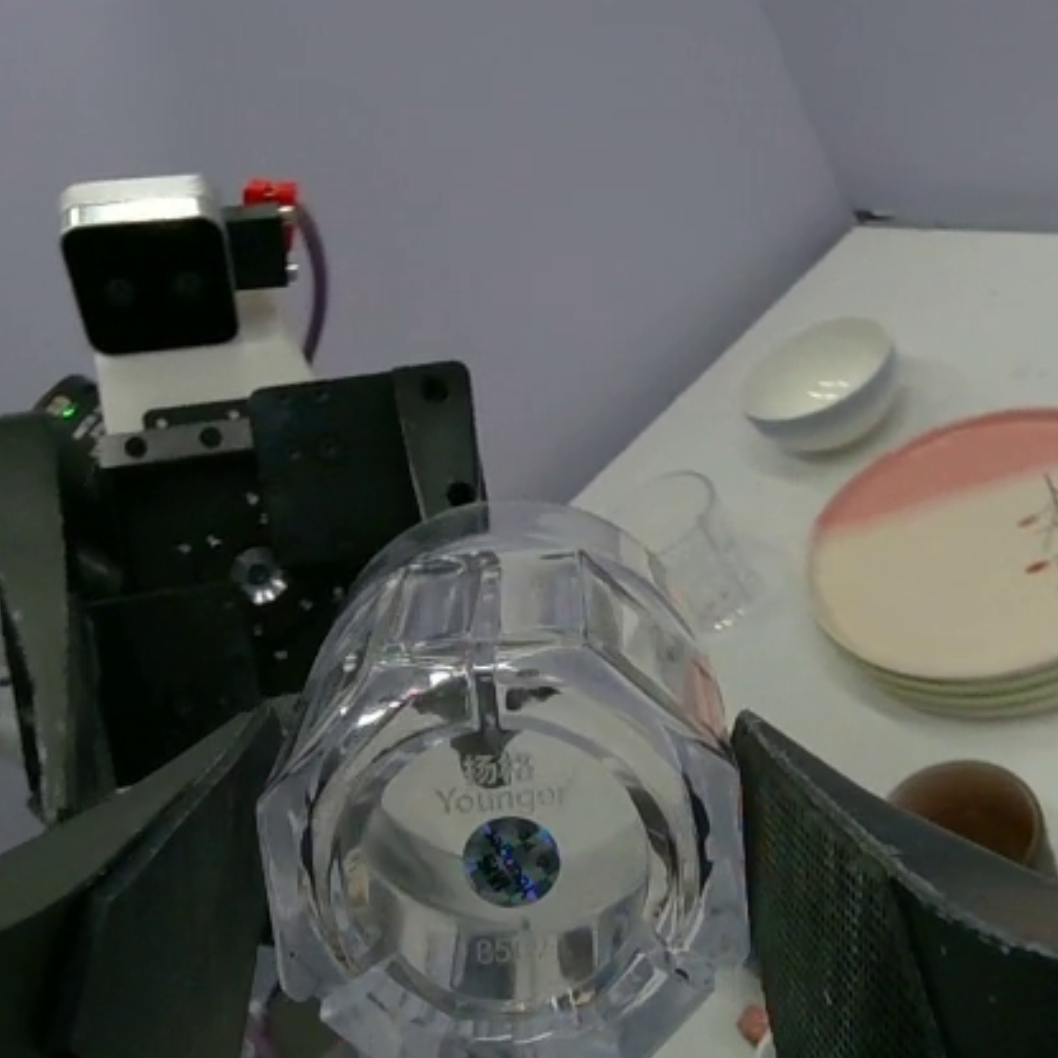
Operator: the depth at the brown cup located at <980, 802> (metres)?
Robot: About 0.448 metres
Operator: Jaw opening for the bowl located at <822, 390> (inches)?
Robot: About 4.2 inches
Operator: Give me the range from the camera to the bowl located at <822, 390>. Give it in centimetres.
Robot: About 72.6 centimetres
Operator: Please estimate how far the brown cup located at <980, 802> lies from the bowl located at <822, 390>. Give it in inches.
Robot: About 14.4 inches
